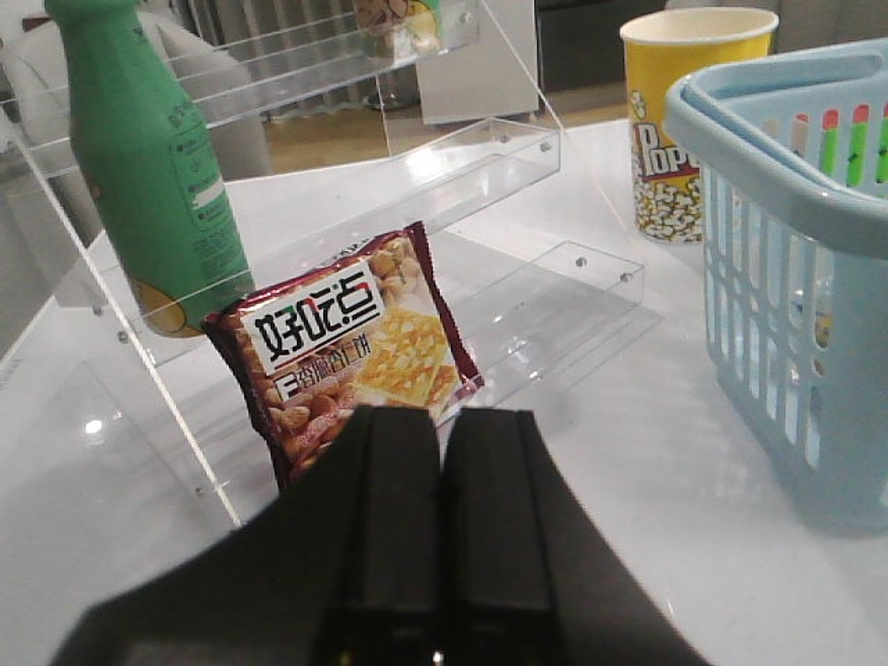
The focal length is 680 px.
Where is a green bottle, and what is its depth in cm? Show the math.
Location: (140, 135)
Edges: (87, 181), (206, 133)
Apparent span = sqrt((206 - 87)^2 + (181 - 133)^2) = 128 px
Actual span: about 6.3 cm
Depth = focal length * actual span / apparent span = 680 * 6.3 / 128 = 33.5 cm
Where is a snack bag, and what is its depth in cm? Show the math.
Location: (355, 332)
Edges: (247, 401), (447, 308)
Apparent span = sqrt((447 - 247)^2 + (401 - 308)^2) = 221 px
Actual span: about 13.5 cm
Depth = focal length * actual span / apparent span = 680 * 13.5 / 221 = 41.5 cm
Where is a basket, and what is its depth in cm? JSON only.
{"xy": [766, 158], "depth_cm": 28.4}
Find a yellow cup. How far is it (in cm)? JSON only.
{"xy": [670, 42], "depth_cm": 51.8}
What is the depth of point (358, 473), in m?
0.092
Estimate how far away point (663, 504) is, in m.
0.372
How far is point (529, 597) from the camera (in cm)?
7.1
